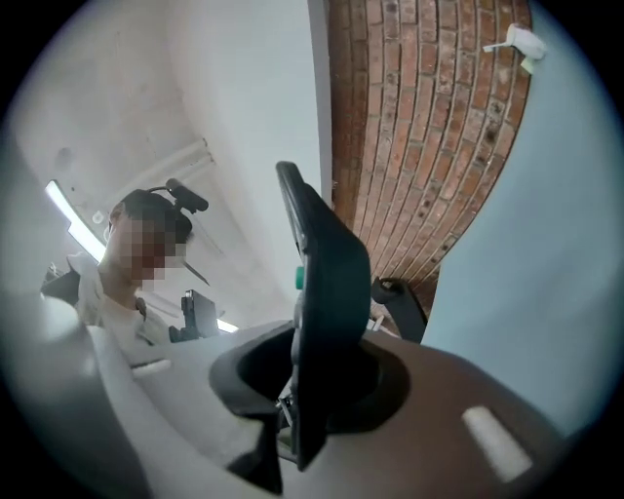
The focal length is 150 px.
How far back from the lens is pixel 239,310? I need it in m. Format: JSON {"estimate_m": 3.014}
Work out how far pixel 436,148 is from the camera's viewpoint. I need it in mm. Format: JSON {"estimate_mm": 371}
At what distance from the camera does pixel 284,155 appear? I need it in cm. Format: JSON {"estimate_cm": 67.0}
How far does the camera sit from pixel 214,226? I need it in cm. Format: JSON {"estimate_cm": 183.7}
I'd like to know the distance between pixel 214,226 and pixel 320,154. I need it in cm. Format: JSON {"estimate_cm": 191.7}
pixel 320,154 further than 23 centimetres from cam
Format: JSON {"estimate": true}
